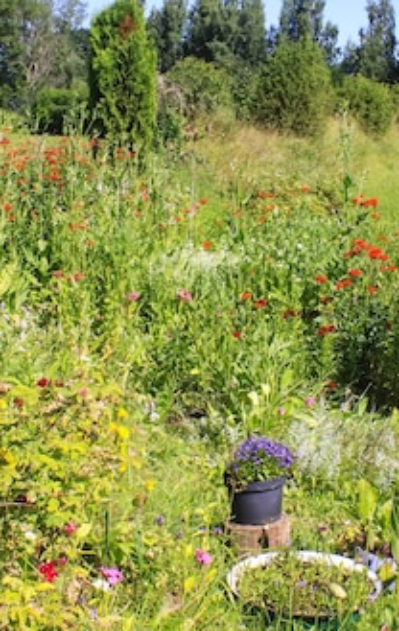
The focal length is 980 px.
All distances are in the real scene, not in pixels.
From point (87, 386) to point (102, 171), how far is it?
15.0 feet

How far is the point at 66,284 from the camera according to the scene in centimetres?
527

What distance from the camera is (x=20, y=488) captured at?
2125mm

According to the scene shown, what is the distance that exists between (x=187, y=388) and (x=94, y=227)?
159cm

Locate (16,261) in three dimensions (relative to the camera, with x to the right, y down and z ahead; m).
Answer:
(-1.02, -0.30, 5.45)

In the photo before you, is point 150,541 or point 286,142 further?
point 286,142

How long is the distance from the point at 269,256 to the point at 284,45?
1155 centimetres

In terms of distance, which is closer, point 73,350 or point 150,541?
point 150,541

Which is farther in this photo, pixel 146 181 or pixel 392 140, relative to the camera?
pixel 392 140

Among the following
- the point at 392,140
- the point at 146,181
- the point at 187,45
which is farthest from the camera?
the point at 187,45

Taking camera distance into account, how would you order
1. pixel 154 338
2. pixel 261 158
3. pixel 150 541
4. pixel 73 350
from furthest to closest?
pixel 261 158
pixel 154 338
pixel 73 350
pixel 150 541

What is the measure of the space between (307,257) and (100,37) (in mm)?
8281

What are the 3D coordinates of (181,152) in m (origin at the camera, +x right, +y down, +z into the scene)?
(-0.19, -1.72, 10.24)

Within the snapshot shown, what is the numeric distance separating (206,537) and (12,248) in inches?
126

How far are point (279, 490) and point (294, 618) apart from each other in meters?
0.64

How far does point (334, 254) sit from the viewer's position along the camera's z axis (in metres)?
5.89

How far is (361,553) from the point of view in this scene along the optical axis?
2.91 metres

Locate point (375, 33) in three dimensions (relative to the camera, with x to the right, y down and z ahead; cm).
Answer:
(704, -1132, 3888)

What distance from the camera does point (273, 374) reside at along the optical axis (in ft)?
14.2

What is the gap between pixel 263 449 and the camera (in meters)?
3.47

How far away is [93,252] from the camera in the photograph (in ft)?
18.6

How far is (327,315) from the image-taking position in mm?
5264

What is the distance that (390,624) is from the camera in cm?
159
